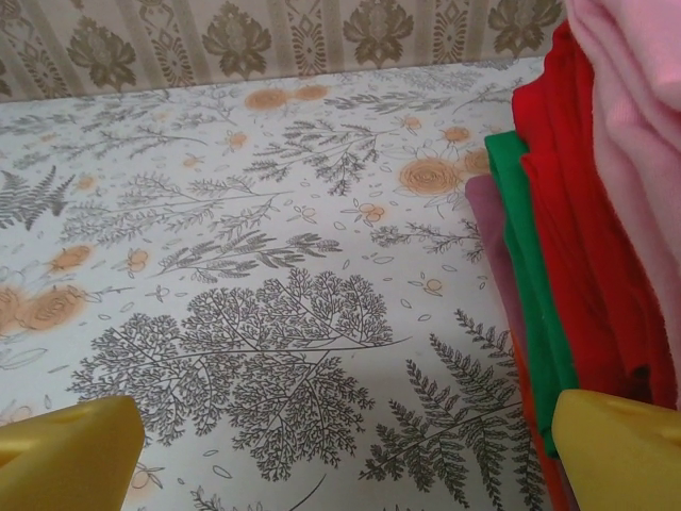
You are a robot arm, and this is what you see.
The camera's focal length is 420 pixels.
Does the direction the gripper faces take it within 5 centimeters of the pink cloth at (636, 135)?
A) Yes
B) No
B
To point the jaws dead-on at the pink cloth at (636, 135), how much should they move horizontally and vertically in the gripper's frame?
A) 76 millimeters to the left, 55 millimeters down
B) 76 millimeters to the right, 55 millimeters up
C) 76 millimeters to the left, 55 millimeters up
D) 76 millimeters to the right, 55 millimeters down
B
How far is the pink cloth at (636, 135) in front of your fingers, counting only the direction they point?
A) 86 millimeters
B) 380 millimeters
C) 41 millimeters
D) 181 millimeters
C
